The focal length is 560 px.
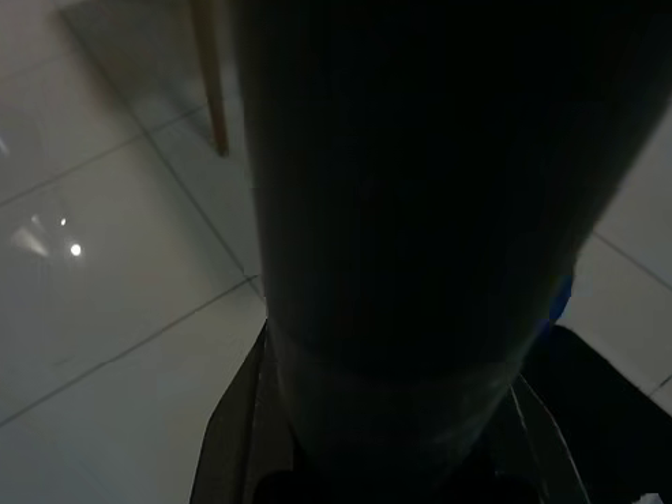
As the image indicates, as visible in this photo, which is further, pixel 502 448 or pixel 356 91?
pixel 502 448

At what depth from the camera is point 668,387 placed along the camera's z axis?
0.80 m

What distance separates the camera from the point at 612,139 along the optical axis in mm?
45

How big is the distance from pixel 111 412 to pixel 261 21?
928 millimetres

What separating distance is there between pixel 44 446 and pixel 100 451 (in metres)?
0.10

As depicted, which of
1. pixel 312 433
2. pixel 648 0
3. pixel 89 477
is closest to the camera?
pixel 648 0

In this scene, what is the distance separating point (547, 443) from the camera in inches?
2.68

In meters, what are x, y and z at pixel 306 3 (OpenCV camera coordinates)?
(-0.002, -0.020, 0.043)

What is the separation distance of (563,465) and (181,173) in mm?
1186

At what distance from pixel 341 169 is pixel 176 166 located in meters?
1.21

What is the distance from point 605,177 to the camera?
4.8cm

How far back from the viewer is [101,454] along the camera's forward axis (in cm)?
82.4

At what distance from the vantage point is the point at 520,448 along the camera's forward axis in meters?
0.07

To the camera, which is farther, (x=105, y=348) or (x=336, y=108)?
(x=105, y=348)

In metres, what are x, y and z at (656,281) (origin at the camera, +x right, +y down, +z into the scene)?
(0.529, 0.049, 0.899)

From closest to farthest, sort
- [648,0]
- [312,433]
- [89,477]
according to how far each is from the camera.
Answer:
1. [648,0]
2. [312,433]
3. [89,477]

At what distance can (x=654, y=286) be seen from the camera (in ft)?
2.94

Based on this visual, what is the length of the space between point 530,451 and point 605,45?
4.7 centimetres

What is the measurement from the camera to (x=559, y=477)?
6.4 cm

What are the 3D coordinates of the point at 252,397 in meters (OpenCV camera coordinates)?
(-0.011, 0.019, 0.071)

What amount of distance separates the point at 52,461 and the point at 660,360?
3.077 ft

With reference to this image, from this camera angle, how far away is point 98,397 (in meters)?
0.88

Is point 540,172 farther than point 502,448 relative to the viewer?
No
